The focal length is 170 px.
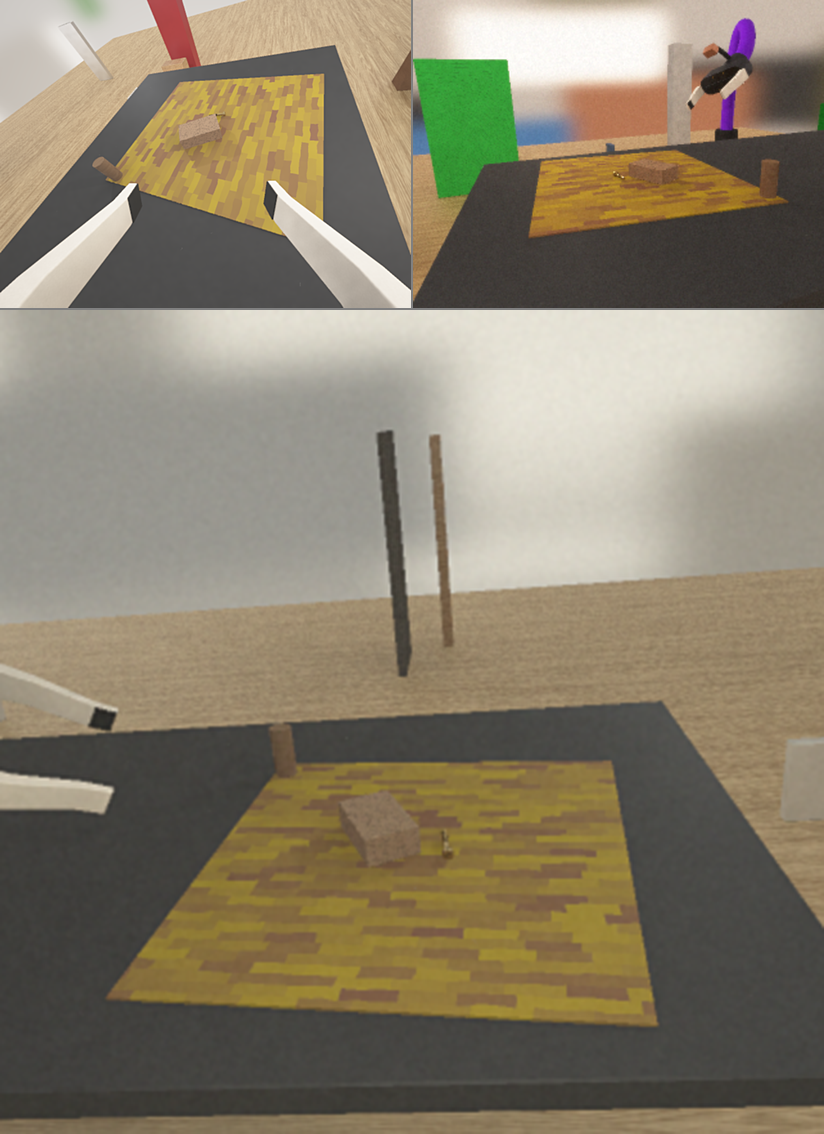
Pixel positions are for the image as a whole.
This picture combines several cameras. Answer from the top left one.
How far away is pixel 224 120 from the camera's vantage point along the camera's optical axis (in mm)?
424

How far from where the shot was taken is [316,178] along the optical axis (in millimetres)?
276

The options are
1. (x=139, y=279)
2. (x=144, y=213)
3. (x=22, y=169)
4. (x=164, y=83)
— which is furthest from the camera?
(x=22, y=169)

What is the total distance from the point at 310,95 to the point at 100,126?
2185mm

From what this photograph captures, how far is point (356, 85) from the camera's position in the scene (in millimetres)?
1284

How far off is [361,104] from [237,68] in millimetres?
1143

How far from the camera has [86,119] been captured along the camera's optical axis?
2.196m

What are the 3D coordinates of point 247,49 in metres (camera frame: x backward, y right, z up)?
(-2.159, 0.540, 1.340)

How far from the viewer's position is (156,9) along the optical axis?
5.267 ft

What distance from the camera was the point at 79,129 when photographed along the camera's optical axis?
6.823 feet

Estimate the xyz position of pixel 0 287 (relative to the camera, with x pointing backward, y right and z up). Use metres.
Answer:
(-0.313, -0.382, -0.249)

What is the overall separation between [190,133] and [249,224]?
224mm

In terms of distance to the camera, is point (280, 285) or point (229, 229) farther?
point (229, 229)

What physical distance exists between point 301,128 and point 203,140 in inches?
8.18

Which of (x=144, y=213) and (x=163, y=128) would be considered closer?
(x=144, y=213)

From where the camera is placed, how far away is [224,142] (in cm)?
37.9

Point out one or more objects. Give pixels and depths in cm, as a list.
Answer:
- cylinder (107, 168): 36.5 cm
- box (199, 131): 37.7 cm

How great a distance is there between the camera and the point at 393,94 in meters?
1.146
